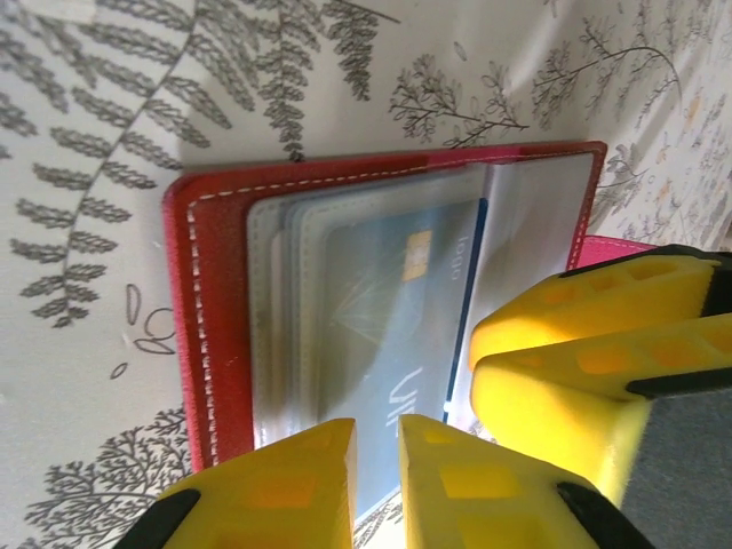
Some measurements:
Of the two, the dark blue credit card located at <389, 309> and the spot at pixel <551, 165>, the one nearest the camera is the dark blue credit card located at <389, 309>.
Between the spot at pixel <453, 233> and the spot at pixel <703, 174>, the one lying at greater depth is the spot at pixel <703, 174>.
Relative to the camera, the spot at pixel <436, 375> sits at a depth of 13.2 centimeters.
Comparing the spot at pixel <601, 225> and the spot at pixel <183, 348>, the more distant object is the spot at pixel <601, 225>.
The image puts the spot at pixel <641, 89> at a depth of 18.6 centimeters.
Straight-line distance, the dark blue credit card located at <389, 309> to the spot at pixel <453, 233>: 2.6 centimeters.
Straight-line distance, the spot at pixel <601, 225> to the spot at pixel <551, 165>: 9.2 centimeters.
